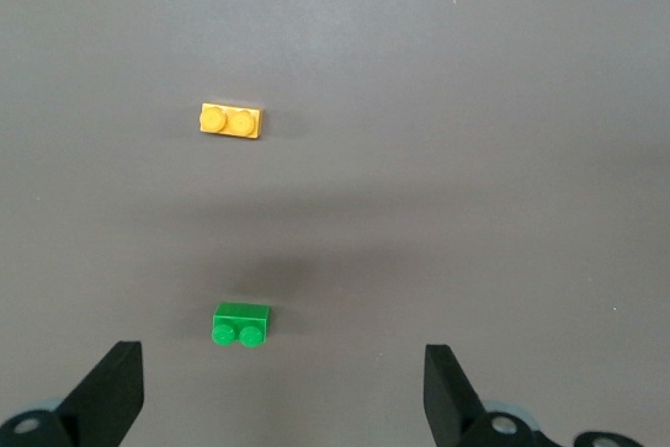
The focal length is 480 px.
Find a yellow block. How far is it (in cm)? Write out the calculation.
Position in the image: (221, 118)
Edge pixels: (199, 117), (259, 124)
Apparent size = sqrt((259 - 199)^2 + (124 - 117)^2) = 60 px
True size: about 6.5 cm
Depth = focal length * true size / apparent size = 480 * 6.5 / 60 = 52.0 cm
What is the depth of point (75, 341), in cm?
60.4
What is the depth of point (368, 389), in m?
0.620
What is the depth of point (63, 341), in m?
0.604
